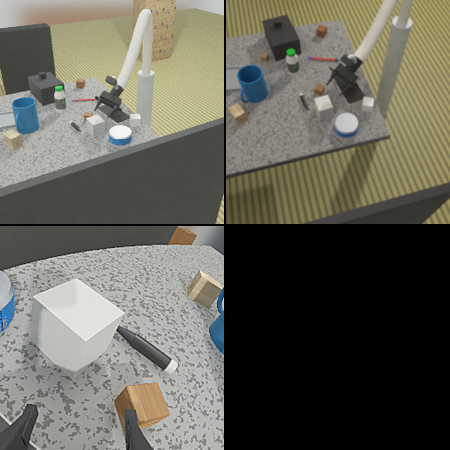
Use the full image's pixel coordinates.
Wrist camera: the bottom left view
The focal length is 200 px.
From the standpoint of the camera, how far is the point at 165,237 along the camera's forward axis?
1.173m

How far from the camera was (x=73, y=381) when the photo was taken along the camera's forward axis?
16.1cm

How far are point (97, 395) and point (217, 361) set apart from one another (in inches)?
7.42

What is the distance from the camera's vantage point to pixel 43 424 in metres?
0.128

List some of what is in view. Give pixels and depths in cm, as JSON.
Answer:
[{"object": "marker", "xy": [148, 350], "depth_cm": 19.7}, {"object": "block", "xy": [143, 404], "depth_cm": 13.4}]

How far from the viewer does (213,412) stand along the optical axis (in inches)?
7.38

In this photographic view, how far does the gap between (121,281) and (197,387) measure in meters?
0.193

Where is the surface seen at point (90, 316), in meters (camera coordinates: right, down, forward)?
(-0.016, -0.016, 0.143)

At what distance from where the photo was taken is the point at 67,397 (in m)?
0.149

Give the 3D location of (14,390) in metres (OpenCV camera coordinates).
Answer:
(-0.077, 0.041, 0.136)

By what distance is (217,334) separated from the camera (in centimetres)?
27.3

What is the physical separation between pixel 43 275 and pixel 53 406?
181 mm

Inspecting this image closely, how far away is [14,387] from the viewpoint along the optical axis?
138 mm

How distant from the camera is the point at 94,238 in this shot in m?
0.715
